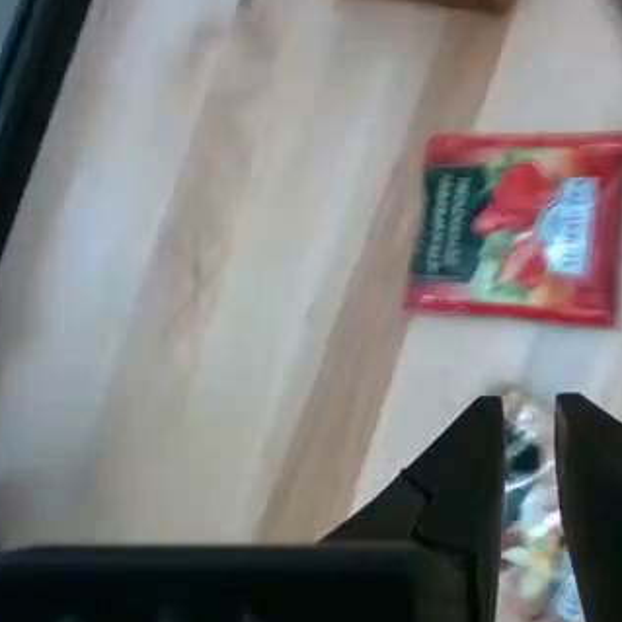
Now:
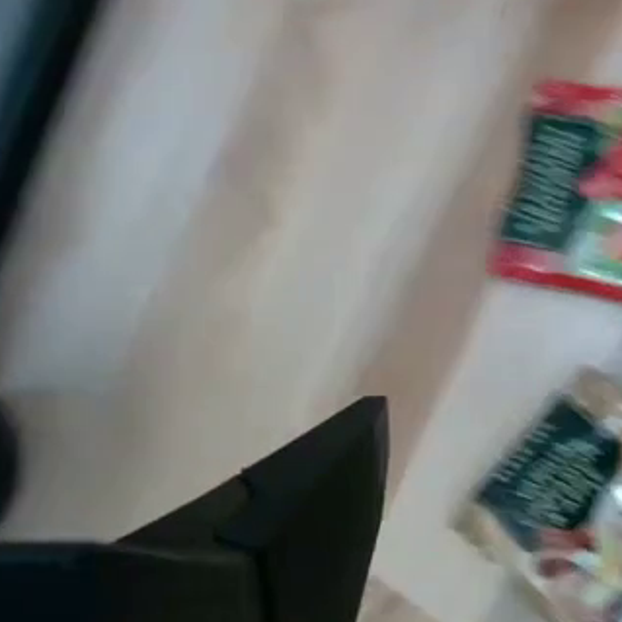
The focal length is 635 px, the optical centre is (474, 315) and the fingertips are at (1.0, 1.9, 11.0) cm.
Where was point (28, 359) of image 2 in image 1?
out of view
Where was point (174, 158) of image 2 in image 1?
[121, 243]
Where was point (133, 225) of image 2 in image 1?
[89, 308]
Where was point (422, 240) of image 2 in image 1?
[348, 286]
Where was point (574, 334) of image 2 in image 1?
[485, 352]
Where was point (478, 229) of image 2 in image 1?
[395, 270]
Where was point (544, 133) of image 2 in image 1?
[442, 181]
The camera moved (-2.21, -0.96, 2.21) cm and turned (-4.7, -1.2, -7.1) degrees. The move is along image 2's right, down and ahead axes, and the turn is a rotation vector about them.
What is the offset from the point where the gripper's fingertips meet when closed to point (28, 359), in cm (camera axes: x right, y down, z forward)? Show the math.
In image 1: out of view, so can't triangulate
Depth by eye ≈ 26.7 cm
Right of the camera ≈ -19.0 cm
Down from the camera ≈ 1.9 cm
From the fingertips = (right, down, depth) − fingertips = (-19.0, 1.9, 26.7) − (1.0, 1.9, 11.0) = (-20.0, 0.0, 15.7) cm
Between the fingers? no
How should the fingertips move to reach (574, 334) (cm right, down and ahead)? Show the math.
In image 1: (485, 352)
Lens distortion: small
Corrected for the turn = (485, 352) rotated by (4.7, 1.2, 7.1) degrees = (497, 302)
Disparity in x = 497 − 574 = -77 px
Pixels from centre = 497 − 474 = 23 px
Depth = (focal length × move right − pixels from centre × move ahead) / disparity = (635 × (-2.21) − 23 × 2.21) / (-77) = (-1403.35 − 50.83) / (-77) = -1454.18 / (-77) = 18.9 cm
Right of the camera = (x − centre x) × depth / focal length = (574 − 474) × 18.9 / 635 = 3.0 cm
Down from the camera = (y − centre y) × depth / focal length = (334 − 315) × 18.9 / 635 = 0.6 cm
From the fingertips = (right, down, depth) − fingertips = (3.0, 0.6, 18.9) − (1.0, 1.9, 11.0) = (2.0, -1.3, 7.9) cm
Between the fingers? no
